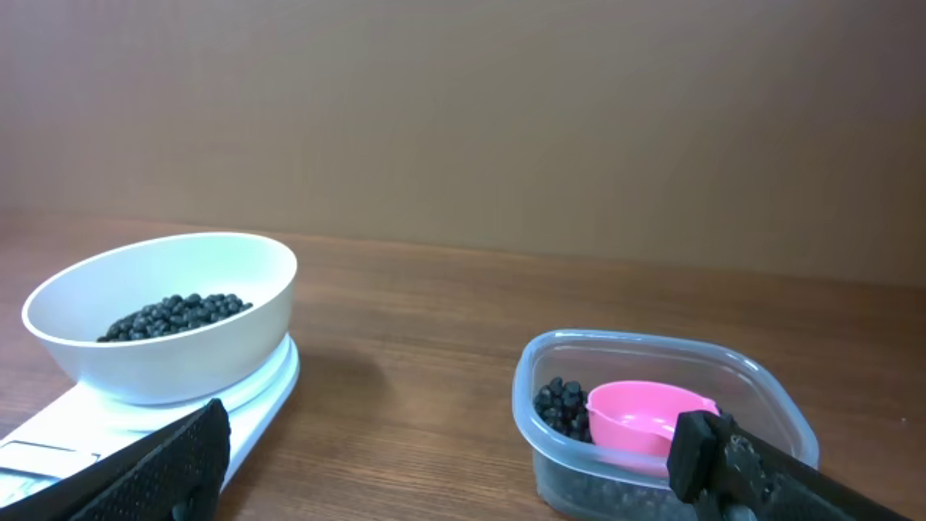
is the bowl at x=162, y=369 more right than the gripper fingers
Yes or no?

No

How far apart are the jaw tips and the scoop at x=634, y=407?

About 0.245m

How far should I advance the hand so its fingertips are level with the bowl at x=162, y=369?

About 0.149m

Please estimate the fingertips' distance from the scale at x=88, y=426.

About 0.331m

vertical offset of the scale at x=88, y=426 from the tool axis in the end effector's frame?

Down 0.156m

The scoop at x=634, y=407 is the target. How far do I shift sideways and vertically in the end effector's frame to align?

Right 0.113m; down 0.141m

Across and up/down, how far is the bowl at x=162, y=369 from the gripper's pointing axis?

Left 0.175m; down 0.102m

